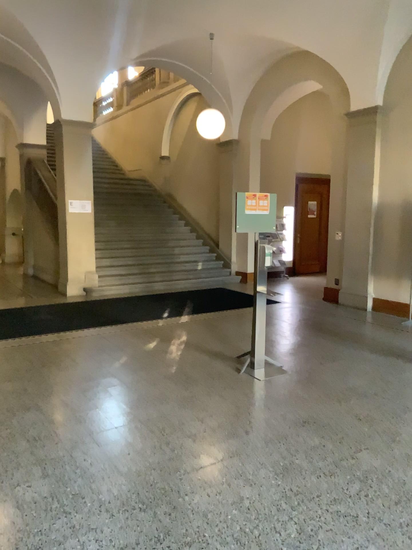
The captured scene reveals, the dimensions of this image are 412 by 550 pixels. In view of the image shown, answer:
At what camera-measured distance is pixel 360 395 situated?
13.3ft

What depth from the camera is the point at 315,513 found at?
96.8 inches

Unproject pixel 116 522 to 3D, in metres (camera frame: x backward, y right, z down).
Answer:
(-2.36, -0.46, 1.30)

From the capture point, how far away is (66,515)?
2395 millimetres

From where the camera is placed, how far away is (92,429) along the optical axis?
3.34 meters

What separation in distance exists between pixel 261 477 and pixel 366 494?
0.60 metres

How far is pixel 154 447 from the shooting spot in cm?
311

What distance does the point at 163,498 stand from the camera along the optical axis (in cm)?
256

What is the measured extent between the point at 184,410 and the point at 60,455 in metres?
1.06

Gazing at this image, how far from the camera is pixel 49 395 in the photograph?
12.9 feet

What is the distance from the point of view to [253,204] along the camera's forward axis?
15.0 feet

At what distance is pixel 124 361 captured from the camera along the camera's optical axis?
4914 millimetres

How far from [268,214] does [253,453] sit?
242cm

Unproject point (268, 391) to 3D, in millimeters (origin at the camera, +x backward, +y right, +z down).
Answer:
(-4125, 568, 1097)

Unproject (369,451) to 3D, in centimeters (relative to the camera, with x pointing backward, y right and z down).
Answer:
(-309, 111, 123)
